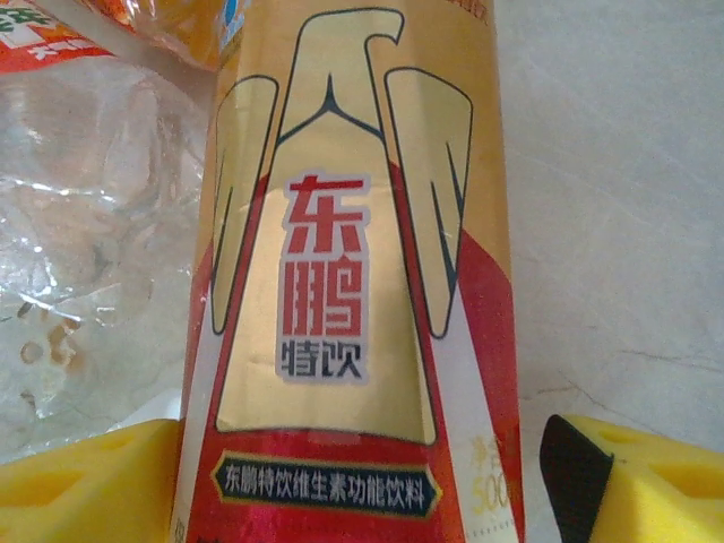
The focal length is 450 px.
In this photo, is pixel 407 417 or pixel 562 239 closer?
pixel 407 417

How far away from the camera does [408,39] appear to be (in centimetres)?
7.6

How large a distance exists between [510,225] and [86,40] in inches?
5.03

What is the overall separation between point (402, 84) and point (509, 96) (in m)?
0.073

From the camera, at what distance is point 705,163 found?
12.0cm

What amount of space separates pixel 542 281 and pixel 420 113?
0.240 ft

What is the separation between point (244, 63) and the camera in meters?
0.082

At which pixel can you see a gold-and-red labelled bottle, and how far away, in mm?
(339, 226), 71 mm

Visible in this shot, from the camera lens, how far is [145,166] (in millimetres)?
109

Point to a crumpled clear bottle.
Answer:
[91,226]

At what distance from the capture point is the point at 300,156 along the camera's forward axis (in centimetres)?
7.4

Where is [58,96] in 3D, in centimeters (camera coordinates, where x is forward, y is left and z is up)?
(10.5, 7.1, 4.2)

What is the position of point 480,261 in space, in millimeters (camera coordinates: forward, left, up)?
(74, -21, 2)

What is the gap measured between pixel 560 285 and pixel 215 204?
0.096 metres

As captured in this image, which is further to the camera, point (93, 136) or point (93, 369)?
point (93, 369)

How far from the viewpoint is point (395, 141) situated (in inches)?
2.87

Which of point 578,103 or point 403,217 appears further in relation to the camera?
point 578,103

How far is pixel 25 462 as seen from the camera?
0.071 m

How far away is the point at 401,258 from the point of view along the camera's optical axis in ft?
0.229
